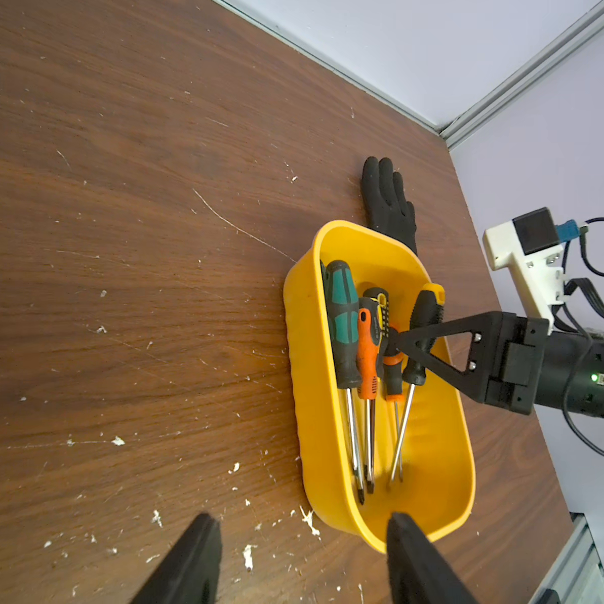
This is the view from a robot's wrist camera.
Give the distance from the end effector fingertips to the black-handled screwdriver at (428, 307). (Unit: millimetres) 259mm.
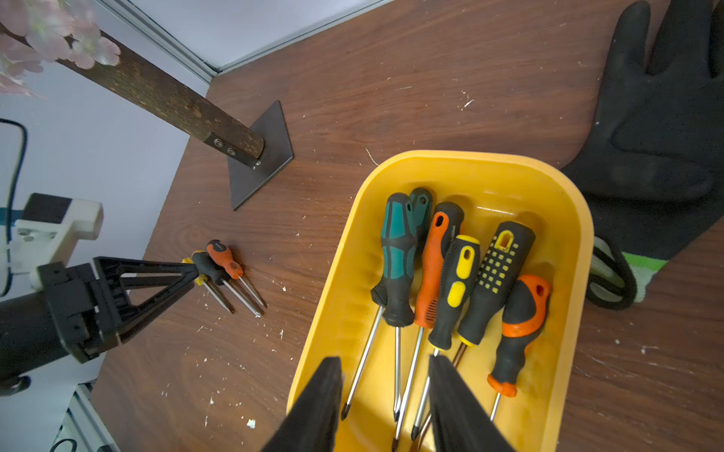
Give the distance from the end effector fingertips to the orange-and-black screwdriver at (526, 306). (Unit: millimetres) 130mm.
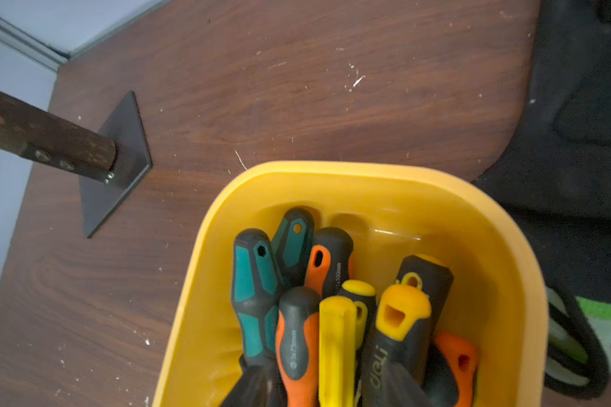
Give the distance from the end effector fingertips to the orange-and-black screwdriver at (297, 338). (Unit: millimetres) 36mm.
